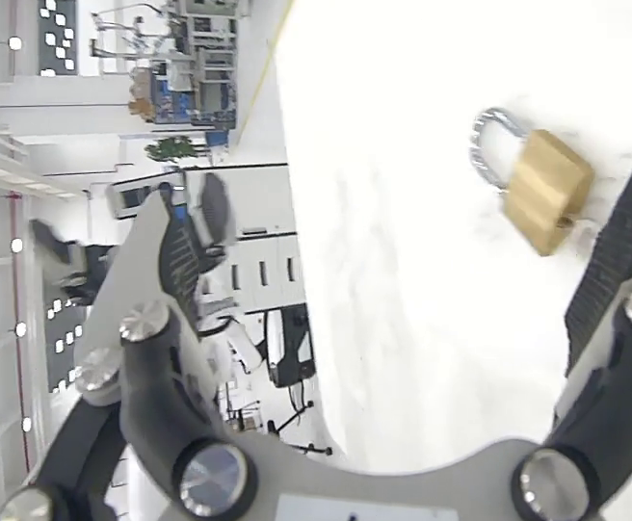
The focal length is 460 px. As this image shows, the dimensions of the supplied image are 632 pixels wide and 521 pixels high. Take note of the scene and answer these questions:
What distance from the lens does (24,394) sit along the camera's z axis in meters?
5.691

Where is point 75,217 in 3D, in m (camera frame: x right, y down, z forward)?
(-2.896, -0.534, 5.892)

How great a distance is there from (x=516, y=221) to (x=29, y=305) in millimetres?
6382

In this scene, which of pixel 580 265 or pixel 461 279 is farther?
pixel 461 279

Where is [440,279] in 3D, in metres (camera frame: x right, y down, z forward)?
(0.079, 0.012, 0.285)

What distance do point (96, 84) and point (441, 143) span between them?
5008 mm

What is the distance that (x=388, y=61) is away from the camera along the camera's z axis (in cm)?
29.4

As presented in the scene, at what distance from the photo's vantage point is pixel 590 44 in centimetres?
14.3

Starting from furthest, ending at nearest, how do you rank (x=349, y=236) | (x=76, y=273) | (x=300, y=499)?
(x=349, y=236) > (x=76, y=273) > (x=300, y=499)

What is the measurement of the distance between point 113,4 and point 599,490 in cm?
636.1

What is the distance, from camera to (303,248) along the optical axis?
66.0 cm

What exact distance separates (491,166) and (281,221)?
6.834 feet

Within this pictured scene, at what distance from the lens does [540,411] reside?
0.722ft

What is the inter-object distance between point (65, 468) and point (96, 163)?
20.652 feet

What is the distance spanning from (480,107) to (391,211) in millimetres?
134

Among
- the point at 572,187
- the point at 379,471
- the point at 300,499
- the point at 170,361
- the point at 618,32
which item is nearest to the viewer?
the point at 300,499

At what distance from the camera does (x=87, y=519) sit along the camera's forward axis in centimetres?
8.0

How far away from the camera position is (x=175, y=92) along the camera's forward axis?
4.813 meters

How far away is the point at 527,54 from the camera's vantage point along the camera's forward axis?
0.172m

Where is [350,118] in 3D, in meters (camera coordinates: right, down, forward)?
(0.032, -0.121, 0.385)

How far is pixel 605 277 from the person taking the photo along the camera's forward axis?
87 millimetres

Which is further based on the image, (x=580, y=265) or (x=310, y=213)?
(x=310, y=213)

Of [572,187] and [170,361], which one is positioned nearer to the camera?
[170,361]
